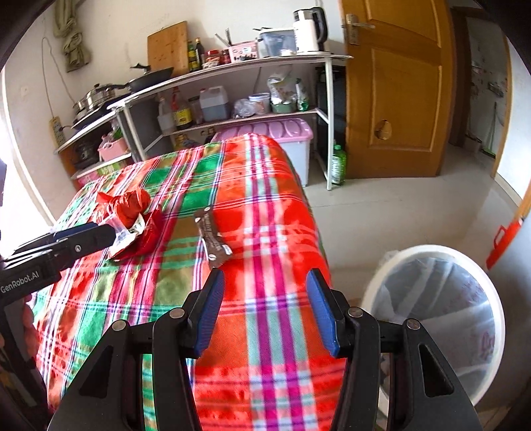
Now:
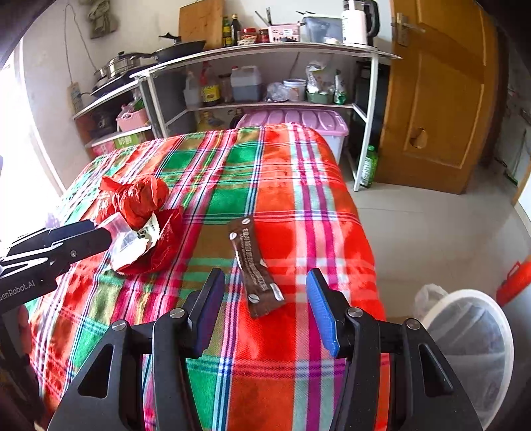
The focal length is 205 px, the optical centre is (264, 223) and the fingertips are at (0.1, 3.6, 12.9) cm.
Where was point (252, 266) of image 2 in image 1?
[211, 236]
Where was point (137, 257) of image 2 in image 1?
[129, 243]
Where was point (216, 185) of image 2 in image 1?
[187, 190]
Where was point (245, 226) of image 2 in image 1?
[206, 212]
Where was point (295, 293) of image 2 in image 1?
[243, 252]
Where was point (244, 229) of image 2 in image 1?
[205, 214]
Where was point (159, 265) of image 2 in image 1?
[145, 247]
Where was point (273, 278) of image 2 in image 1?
[227, 244]
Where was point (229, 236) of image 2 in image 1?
[195, 220]
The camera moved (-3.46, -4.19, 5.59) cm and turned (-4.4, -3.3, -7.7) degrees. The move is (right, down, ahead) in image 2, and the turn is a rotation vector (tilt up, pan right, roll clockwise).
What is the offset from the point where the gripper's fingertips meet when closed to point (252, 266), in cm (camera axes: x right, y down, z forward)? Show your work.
Same point in image 1: (211, 236)
Lens distortion: small
Without the rotation = (211, 236) rotated by (4.4, 3.3, 7.7) degrees = (223, 214)
Shift in y = 214 - 266 = -52 px
Pixels from centre = 214 - 223 = -9 px
Depth = (focal length * move down - pixels from centre * move ahead) / shift = (205 * (-4.19) - (-9) * 5.59) / (-52) = (-858.95 - (-50.31)) / (-52) = -808.64 / (-52) = 15.6 cm
Right of the camera = (x - centre x) * depth / focal length = (252 - 264) * 15.6 / 205 = -0.9 cm
Down from the camera = (y - centre y) * depth / focal length = (266 - 223) * 15.6 / 205 = 3.3 cm
From the fingertips = (right, down, depth) - fingertips = (-0.9, 3.3, 15.6) - (0.1, 3.6, 12.9) = (-1.0, -0.3, 2.7) cm
Between the fingers? no
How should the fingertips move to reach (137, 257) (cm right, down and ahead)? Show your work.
Same point in image 1: (129, 243)
Lens distortion: too large to triangulate
Estimated depth ~ 15.1 cm
Right of the camera ~ -11.0 cm
Down from the camera ~ 3.0 cm
From the fingertips = (right, down, depth) - fingertips = (-11.0, 3.0, 15.1) - (0.1, 3.6, 12.9) = (-11.1, -0.6, 2.2) cm
Between the fingers? no
